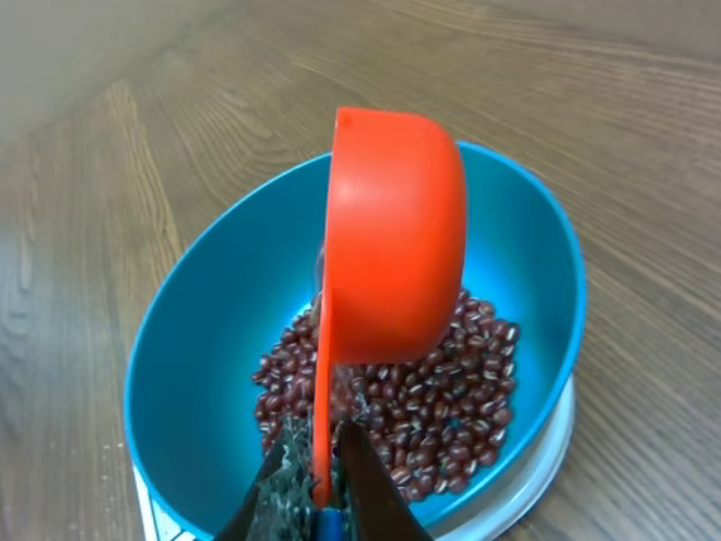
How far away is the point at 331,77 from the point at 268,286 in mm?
345

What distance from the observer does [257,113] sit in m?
0.52

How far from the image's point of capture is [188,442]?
0.600 feet

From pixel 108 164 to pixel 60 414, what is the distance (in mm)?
359

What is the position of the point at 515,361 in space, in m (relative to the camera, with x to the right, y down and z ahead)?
(0.060, 0.035, 0.193)

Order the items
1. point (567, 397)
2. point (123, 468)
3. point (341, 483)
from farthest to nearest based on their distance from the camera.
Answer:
point (123, 468) → point (567, 397) → point (341, 483)

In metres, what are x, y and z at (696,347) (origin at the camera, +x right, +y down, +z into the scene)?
(0.146, 0.034, 0.218)

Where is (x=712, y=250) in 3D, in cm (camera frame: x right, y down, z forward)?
(17.1, -1.0, 24.5)

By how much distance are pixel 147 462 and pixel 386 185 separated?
12.4 centimetres

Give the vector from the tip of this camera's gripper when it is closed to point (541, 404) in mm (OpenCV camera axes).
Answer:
(66, 11, 73)

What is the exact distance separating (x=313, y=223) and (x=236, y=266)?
4.3 cm

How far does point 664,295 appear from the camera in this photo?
239 millimetres

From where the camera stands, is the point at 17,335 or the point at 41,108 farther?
the point at 41,108

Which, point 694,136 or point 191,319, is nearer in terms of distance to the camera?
point 191,319

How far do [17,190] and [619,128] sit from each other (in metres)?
0.73

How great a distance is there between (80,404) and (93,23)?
67.1cm

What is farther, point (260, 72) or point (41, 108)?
point (41, 108)

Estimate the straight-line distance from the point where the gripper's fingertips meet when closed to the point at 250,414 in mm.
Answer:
135

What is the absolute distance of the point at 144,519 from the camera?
0.24 m

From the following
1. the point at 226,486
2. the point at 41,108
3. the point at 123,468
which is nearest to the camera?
the point at 226,486

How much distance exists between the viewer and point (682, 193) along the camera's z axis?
0.27 metres

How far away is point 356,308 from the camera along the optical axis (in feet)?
0.34

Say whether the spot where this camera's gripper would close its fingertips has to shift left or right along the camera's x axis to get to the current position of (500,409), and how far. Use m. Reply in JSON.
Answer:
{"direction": "right", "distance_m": 0.056}

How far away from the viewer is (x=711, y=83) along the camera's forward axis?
1.035ft

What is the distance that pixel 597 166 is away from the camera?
0.30 meters

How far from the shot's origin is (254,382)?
0.23 metres

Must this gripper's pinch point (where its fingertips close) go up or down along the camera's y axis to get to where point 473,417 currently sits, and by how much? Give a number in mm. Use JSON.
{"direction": "down", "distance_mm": 19}
